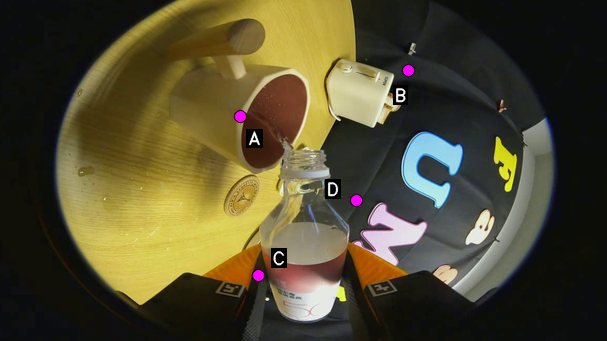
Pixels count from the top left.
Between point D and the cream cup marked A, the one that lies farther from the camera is point D.
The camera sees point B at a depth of 65 cm.
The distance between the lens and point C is 8 cm.
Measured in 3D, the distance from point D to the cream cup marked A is 66 cm.
